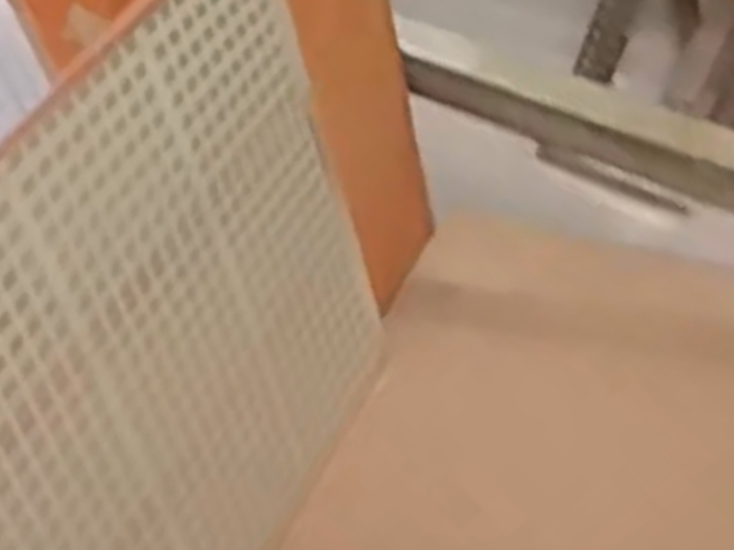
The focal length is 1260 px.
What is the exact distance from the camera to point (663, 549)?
2.692ft

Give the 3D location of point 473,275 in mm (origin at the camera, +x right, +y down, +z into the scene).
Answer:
(80, 1, 1032)

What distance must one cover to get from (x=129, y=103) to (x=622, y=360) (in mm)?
449

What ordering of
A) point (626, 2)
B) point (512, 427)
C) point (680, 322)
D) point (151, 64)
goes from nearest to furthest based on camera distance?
point (151, 64) → point (512, 427) → point (680, 322) → point (626, 2)

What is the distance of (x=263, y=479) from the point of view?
0.811 m

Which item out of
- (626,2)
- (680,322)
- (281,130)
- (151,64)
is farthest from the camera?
(626,2)

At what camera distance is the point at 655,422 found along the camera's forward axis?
0.907 m

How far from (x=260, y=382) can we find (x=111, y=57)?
24.0cm

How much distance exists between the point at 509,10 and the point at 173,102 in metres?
1.573

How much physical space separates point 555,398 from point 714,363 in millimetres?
118

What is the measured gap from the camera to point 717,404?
36.23 inches

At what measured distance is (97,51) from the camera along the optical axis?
65.4cm

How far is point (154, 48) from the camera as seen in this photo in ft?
2.259

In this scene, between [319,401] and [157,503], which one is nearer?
[157,503]

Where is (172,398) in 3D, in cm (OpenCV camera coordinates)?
(-11.1, 7.1, 71.6)

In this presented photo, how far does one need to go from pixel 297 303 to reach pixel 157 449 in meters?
0.171

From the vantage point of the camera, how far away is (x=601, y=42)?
4.989 feet

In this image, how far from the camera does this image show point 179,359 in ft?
2.357

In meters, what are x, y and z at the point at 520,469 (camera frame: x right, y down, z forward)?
(0.100, 0.131, 0.874)

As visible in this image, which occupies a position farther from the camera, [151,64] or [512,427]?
[512,427]

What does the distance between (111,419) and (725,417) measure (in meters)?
0.447

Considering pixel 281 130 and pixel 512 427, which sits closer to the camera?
pixel 281 130

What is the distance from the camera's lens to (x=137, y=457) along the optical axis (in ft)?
2.258
